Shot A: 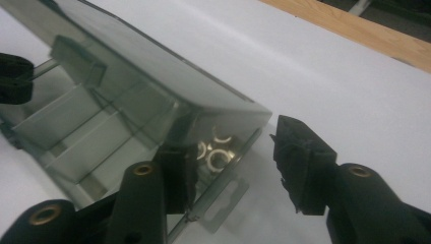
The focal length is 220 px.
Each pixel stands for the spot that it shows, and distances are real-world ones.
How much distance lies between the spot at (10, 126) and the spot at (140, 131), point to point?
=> The distance of the spot at (10, 126) from the spot at (140, 131) is about 98 mm.
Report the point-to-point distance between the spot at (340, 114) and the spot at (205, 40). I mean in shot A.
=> Straight-line distance, the spot at (340, 114) to the spot at (205, 40): 182 mm.
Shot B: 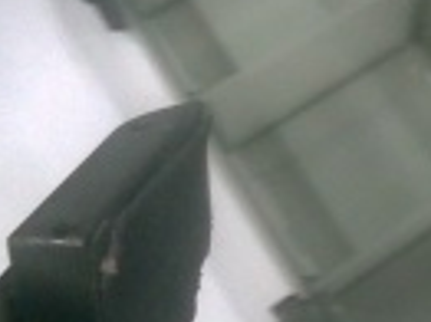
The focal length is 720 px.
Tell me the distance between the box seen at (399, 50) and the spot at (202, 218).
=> The Euclidean distance from the box seen at (399, 50) to the spot at (202, 218) measures 122 mm.
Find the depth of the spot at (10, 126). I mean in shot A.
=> Looking through the camera, the spot at (10, 126) is about 175 mm away.
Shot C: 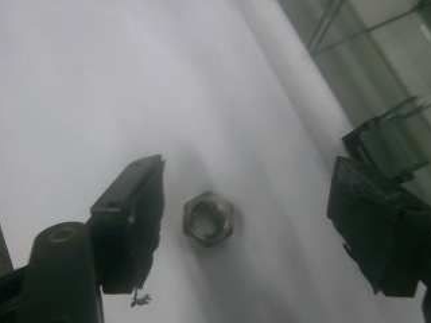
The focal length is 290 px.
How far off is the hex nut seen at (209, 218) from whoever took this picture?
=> From the viewpoint of this photo, the hex nut seen at (209, 218) is 130 mm away.
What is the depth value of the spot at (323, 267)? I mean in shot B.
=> The spot at (323, 267) is at a depth of 188 mm.
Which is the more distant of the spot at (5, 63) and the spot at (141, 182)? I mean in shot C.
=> Of the spot at (5, 63) and the spot at (141, 182), the one sitting further away is the spot at (5, 63).
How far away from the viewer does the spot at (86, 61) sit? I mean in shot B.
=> The camera is separated from the spot at (86, 61) by 218 mm.
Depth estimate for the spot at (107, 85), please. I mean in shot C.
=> Relative to the camera, the spot at (107, 85) sits at a depth of 146 mm.
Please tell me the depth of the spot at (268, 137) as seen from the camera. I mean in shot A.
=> Looking through the camera, the spot at (268, 137) is about 214 mm away.
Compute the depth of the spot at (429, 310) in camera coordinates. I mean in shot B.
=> The spot at (429, 310) has a depth from the camera of 180 mm.
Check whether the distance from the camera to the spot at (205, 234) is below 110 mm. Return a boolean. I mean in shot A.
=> False
